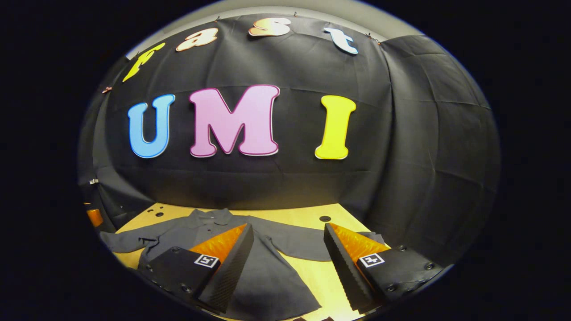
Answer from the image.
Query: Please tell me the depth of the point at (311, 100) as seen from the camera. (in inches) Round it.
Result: 19 inches
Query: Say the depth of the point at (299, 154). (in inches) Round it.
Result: 22 inches
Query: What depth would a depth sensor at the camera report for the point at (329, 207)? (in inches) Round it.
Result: 27 inches
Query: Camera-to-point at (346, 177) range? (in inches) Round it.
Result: 26 inches
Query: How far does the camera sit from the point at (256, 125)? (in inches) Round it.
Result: 18 inches
